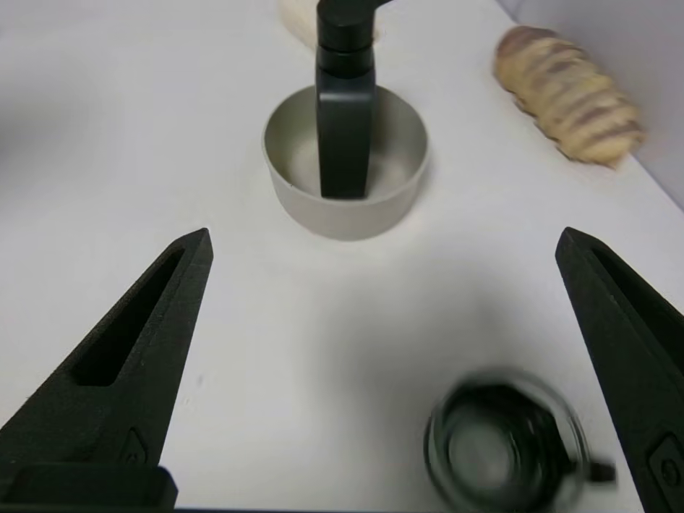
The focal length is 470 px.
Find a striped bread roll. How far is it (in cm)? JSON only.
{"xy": [567, 95], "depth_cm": 39.2}
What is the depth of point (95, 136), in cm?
40.1
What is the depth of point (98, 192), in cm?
37.0
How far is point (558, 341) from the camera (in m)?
0.332
